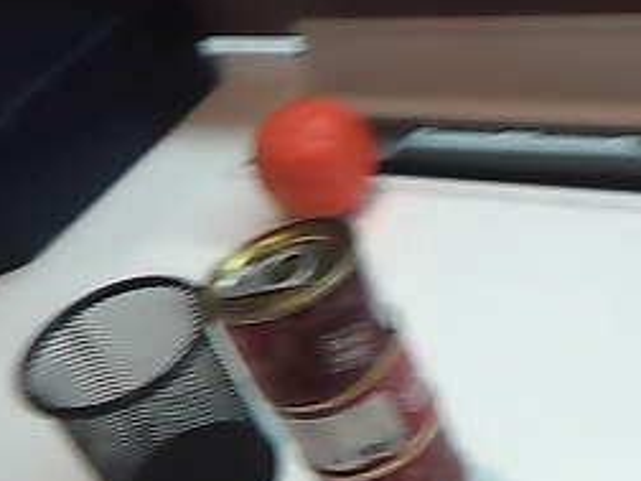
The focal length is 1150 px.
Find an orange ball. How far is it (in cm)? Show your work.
Position in the image: (314, 141)
Edges: (255, 156), (375, 156)
Size in the image = 375 − 255 = 120 px
Real size ≈ 7.1 cm
Depth = focal length × real size / size in the image = 1150 × 7.1 / 120 = 68.0 cm
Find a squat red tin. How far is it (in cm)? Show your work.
Position in the image: (291, 299)
Edges: (234, 343), (367, 286)
Size in the image = √((367 − 234)² + (343 − 286)²) = 145 px
Real size ≈ 4.5 cm
Depth = focal length × real size / size in the image = 1150 × 4.5 / 145 = 35.7 cm
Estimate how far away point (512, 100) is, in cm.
75.2
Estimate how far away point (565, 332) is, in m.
0.57
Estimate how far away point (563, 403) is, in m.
0.54
